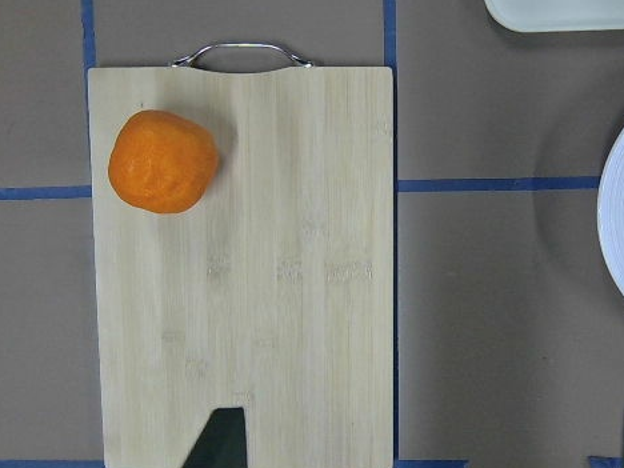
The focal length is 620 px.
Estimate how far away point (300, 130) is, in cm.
49.2
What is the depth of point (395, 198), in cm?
50.7
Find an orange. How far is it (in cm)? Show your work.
Position in the image: (164, 162)
Opposite edges: (115, 144), (211, 183)
Size in pixels = √((211 − 115)² + (183 − 144)²) = 104 px
Actual size ≈ 7.1 cm
Distance from the camera = focal length × actual size ÷ size in pixels = 620 × 7.1 ÷ 104 = 42.3 cm
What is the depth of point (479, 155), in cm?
50.3
